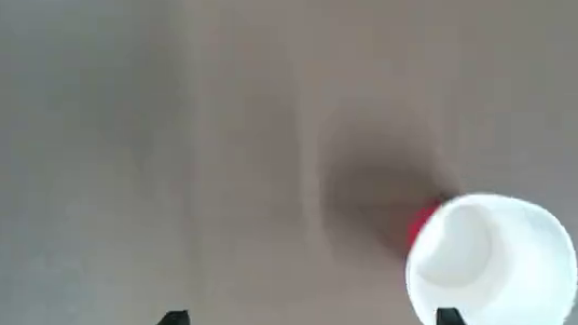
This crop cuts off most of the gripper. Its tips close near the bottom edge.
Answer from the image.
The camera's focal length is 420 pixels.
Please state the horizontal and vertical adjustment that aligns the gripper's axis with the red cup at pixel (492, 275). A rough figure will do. Move the gripper 104 millimeters to the right and 27 millimeters down.
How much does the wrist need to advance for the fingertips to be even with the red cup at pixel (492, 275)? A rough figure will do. Estimated 105 millimeters.
